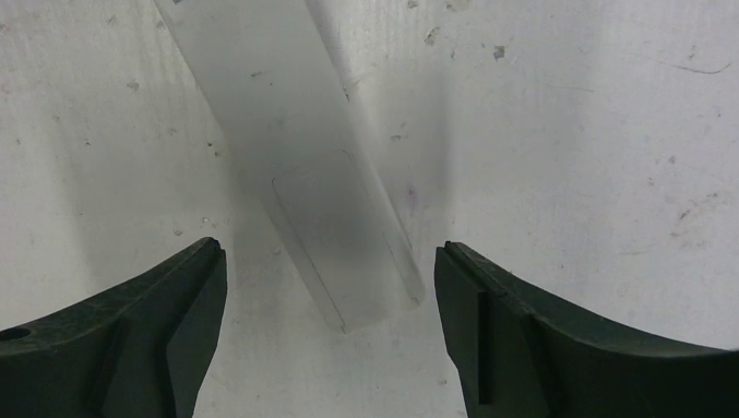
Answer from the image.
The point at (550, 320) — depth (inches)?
3.5 inches
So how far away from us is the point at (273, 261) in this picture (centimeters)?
17.0 centimeters
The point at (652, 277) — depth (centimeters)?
19.1 centimeters
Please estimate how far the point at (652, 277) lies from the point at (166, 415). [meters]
0.180 meters
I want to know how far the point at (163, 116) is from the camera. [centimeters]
14.6 centimeters
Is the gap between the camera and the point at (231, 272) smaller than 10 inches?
yes
